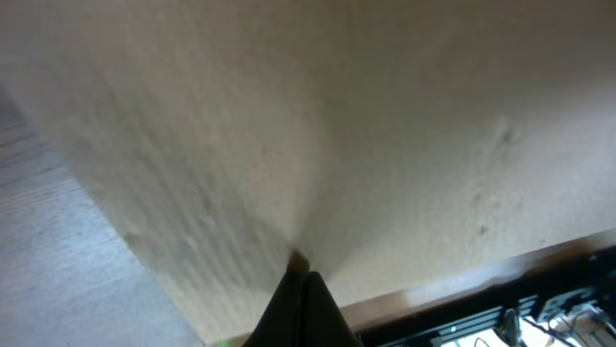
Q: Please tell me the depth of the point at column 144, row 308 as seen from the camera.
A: approx. 26.6 centimetres
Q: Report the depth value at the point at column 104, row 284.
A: approx. 23.8 centimetres
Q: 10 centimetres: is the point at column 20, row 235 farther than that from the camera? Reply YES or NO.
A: YES
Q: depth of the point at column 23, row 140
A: approx. 16.3 centimetres
